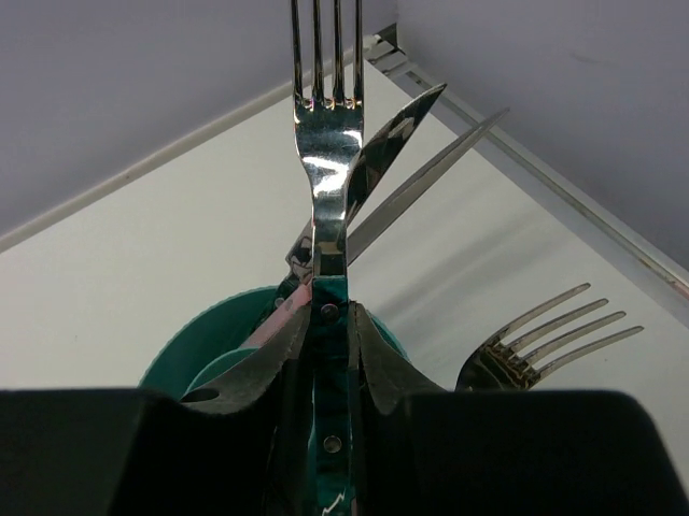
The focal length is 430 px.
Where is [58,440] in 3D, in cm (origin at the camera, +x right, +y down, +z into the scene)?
(-2.2, 1.4, 3.2)

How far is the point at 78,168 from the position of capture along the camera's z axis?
443 mm

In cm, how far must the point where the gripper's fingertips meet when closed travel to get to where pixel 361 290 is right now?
17.8

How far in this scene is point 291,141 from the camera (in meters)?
0.429

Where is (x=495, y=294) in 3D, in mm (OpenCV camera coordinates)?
(107, 24, 306)

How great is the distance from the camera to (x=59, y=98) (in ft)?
1.283

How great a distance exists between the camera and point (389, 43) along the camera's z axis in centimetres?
52.3

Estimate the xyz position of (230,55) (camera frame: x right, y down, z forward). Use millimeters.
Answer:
(-121, -216, 443)

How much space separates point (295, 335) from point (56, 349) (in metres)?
0.329

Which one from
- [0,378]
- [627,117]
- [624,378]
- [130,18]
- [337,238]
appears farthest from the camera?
[130,18]

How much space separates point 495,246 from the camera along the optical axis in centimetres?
32.6

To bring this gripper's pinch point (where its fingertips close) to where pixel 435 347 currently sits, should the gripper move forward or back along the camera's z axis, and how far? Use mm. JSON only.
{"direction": "forward", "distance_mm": 144}

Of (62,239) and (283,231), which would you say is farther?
(62,239)

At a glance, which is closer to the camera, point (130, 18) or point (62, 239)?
point (130, 18)

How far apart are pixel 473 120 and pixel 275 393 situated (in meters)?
0.411

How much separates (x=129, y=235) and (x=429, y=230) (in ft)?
0.912

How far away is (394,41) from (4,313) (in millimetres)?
511

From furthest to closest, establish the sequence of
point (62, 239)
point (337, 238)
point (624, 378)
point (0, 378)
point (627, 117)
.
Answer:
point (62, 239) > point (0, 378) > point (627, 117) > point (624, 378) > point (337, 238)

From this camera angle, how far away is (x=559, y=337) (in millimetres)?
282

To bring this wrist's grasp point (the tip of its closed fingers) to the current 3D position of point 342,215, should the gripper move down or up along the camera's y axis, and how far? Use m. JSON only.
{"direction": "up", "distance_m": 0.034}

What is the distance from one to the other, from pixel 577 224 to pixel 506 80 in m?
0.155

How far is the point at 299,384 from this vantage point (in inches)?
3.83

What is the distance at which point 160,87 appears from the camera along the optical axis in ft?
1.411

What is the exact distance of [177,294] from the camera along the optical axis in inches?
13.96

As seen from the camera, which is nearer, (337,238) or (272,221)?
(337,238)

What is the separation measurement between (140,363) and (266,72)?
1.102 ft

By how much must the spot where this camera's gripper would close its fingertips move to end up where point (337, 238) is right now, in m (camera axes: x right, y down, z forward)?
(0.002, -0.026, -0.015)
